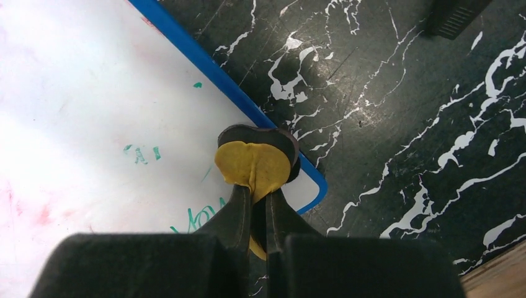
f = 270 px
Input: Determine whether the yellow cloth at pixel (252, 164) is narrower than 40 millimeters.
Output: Yes
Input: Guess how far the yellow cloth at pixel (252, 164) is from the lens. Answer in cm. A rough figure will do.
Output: 12
